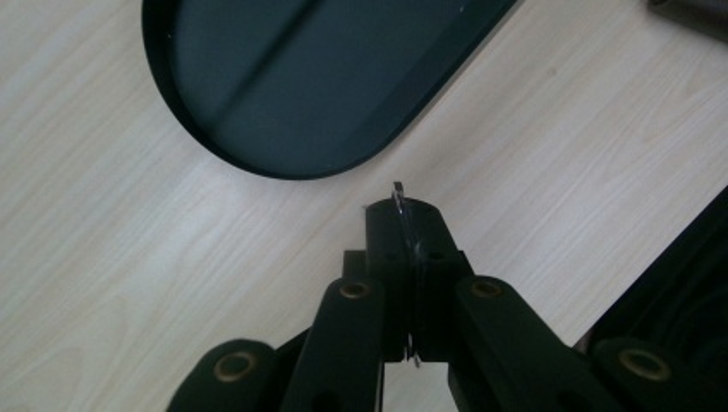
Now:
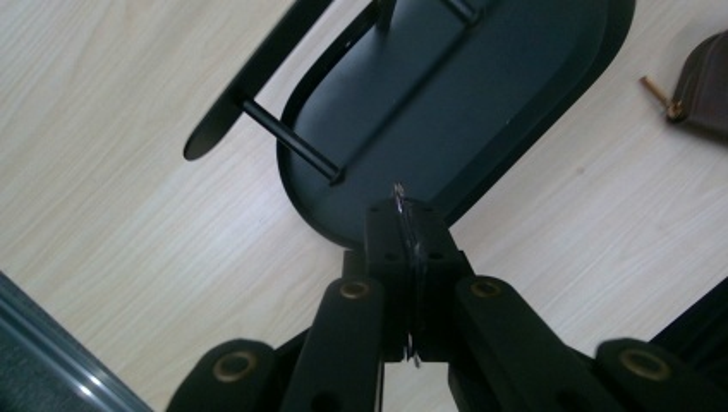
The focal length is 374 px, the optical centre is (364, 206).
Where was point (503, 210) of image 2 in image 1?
[463, 124]
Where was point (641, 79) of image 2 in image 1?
out of view
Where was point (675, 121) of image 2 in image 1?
[658, 3]
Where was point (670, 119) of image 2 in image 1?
[652, 2]
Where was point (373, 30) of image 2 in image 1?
out of view
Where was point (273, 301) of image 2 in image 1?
[169, 262]
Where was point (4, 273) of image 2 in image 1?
out of view
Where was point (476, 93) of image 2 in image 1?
out of view
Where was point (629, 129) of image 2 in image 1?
[606, 17]
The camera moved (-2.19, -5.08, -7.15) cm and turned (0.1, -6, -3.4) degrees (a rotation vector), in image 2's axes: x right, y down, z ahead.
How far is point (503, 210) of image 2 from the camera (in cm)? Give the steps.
Same point in image 1: (463, 124)
Lens distortion: small
Corrected for the turn = (463, 124) rotated by (-0.1, 6, 3.4) degrees = (511, 129)
Disparity in y = 129 − 210 = -81 px
Pixels from centre = 129 − 206 = -77 px
Depth = (focal length × move down − pixels from centre × move ahead) / disparity = (374 × (-5.08) − (-77) × (-7.15)) / (-81) = (-1899.92 − 550.55) / (-81) = -2450.47 / (-81) = 30.3 cm
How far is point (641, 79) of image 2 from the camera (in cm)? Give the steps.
Same point in image 1: out of view, so can't triangulate
Estimated depth ≈ 28.8 cm
